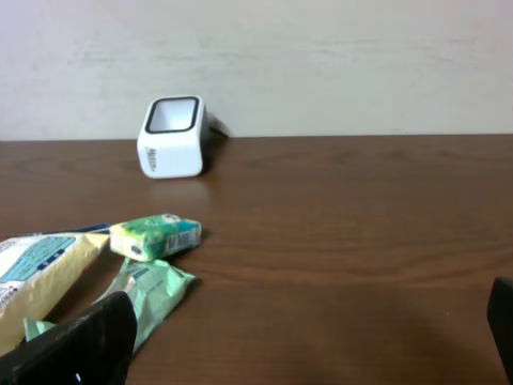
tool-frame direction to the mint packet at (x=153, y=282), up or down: Down.
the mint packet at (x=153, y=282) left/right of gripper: Left.
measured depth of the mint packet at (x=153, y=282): 11.3 inches.
